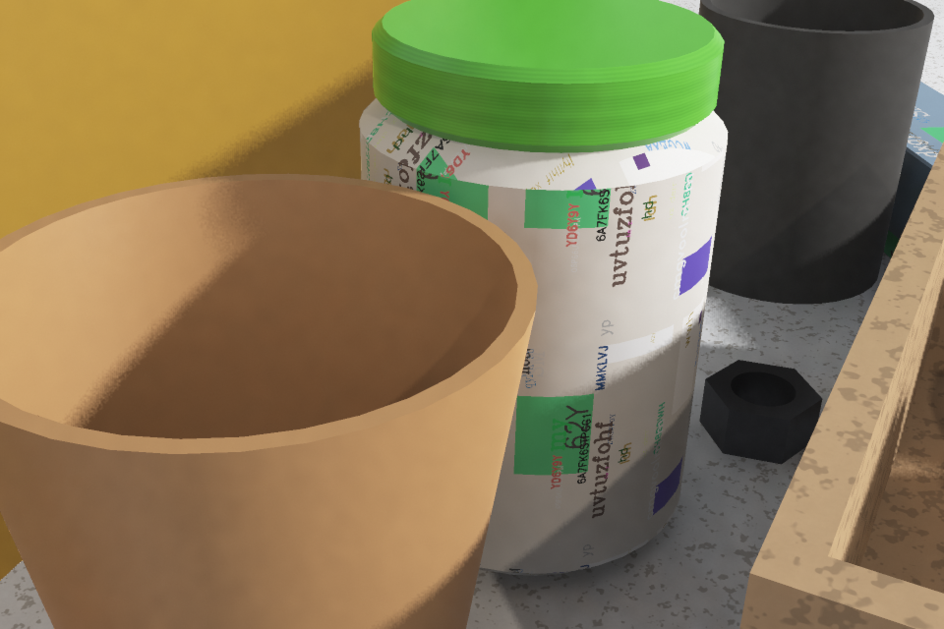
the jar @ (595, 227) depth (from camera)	19.4 cm
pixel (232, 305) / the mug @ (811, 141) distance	19.6 cm
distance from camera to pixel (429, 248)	19.4 cm
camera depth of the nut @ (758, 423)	27.4 cm
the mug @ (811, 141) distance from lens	32.8 cm
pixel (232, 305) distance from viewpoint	20.7 cm
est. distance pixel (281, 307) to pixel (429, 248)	3.4 cm
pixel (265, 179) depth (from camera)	20.0 cm
